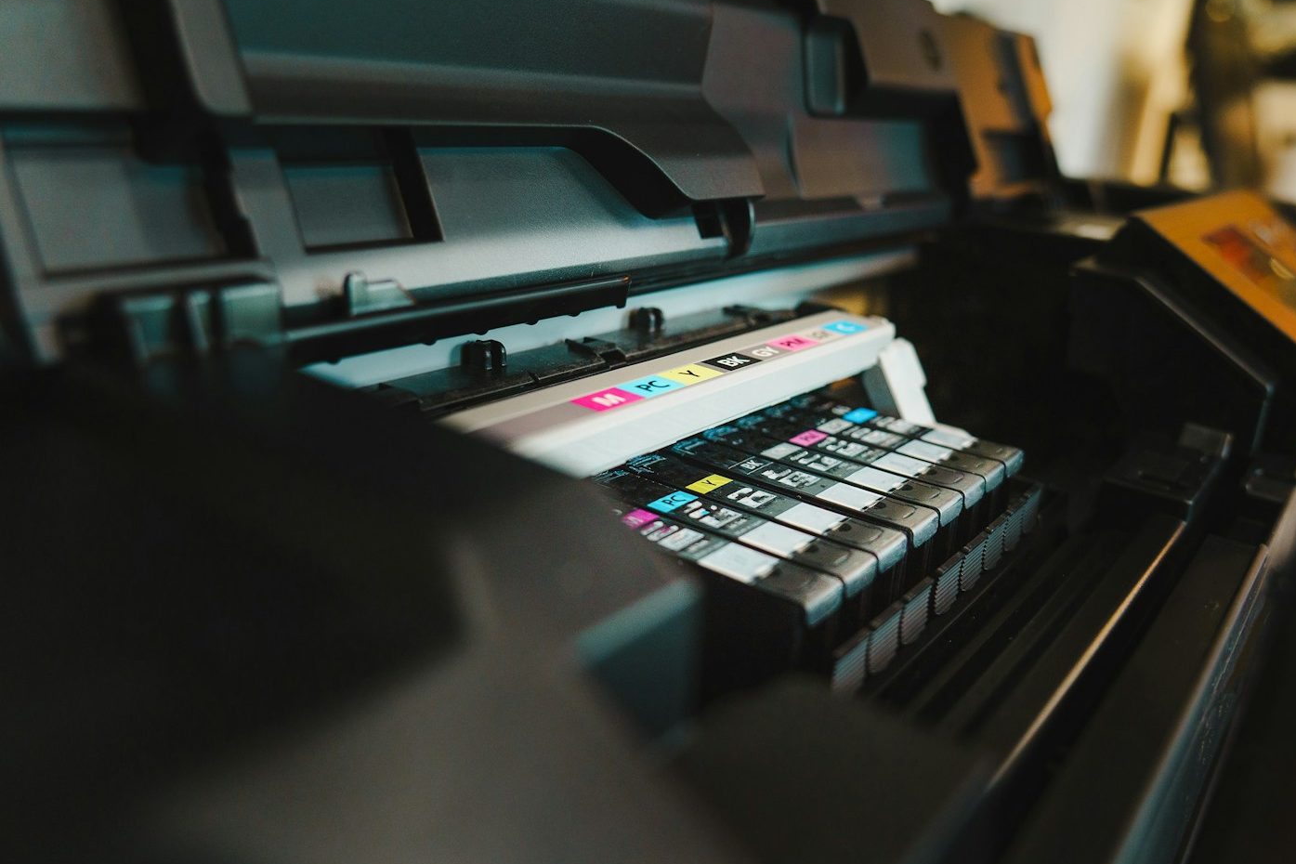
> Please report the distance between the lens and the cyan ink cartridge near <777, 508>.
Estimated at 22.2 cm.
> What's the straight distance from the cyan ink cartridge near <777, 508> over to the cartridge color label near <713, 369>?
Just about 4.1 cm.
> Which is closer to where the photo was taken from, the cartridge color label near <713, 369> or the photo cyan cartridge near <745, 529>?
The photo cyan cartridge is closer.
